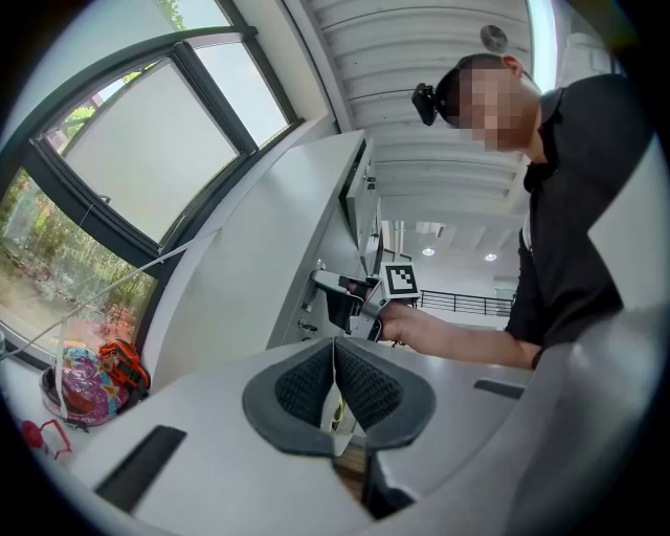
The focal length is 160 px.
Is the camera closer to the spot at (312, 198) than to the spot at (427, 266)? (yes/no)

Yes.

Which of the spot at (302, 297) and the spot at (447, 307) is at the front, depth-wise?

spot at (302, 297)

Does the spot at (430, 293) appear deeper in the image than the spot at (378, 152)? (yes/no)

Yes.

